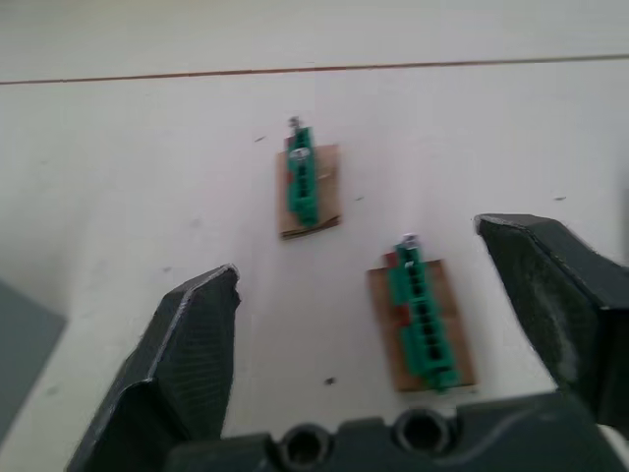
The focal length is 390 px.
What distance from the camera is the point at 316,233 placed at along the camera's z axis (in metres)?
0.143

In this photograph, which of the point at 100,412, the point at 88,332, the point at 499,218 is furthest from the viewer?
the point at 88,332

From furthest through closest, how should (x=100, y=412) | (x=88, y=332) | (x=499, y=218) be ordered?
(x=88, y=332) > (x=499, y=218) > (x=100, y=412)

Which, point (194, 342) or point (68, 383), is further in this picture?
point (68, 383)

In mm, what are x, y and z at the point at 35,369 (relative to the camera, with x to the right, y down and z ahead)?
(-92, 44, 124)

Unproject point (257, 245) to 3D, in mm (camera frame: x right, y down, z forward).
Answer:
(-22, 4, 142)

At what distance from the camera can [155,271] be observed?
0.142m

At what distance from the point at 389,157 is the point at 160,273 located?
0.102 meters

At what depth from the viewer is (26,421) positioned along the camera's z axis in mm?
114

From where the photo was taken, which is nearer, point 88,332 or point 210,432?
point 210,432

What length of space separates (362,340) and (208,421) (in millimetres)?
59

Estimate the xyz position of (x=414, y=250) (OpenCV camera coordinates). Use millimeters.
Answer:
(33, 5, 129)

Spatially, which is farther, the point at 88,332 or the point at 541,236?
the point at 88,332

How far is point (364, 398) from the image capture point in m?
0.109

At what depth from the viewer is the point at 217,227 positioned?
0.147m

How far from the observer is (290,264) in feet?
0.447

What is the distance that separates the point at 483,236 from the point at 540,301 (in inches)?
1.25

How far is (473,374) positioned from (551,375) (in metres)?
0.039

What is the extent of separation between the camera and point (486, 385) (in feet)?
0.351

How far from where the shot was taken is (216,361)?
0.263 feet

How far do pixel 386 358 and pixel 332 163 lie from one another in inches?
3.20

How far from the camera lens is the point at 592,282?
0.201ft

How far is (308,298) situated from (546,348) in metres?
0.072
